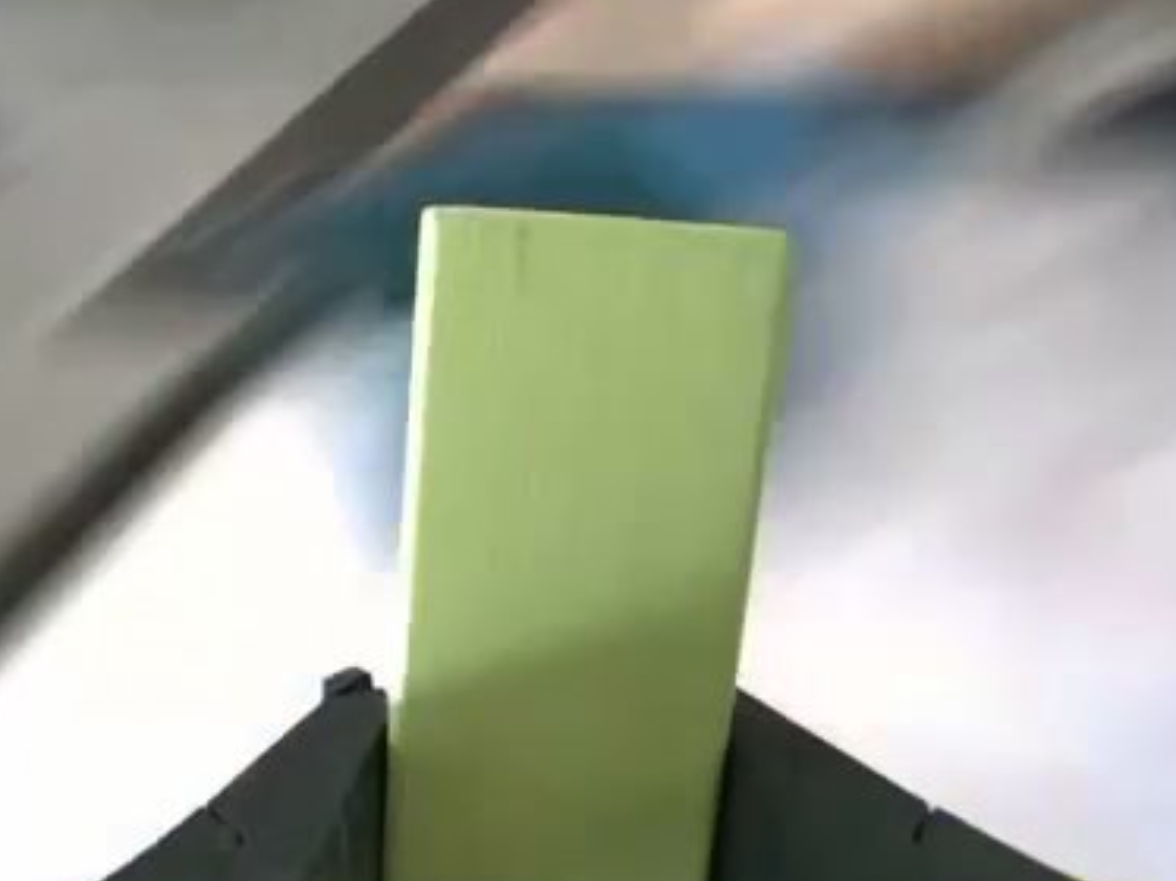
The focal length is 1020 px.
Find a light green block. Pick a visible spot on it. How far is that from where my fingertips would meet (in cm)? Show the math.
Where the fingertips would meet: pixel (537, 722), depth ≈ 11.0 cm
Light green block: pixel (589, 552), depth ≈ 8.8 cm
Forward = object depth − fingertip depth = 8.8 − 11.0 = -2.2 cm
Right of the fingertips ≈ 0.2 cm
Down from the fingertips ≈ -1.8 cm
Distance = √(forward² + right² + down²) = √((-2.2)² + 0.2² + (-1.8)²) = 2.8 cm
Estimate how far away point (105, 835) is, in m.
0.335
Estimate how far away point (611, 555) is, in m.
0.088
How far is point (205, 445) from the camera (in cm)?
49.1
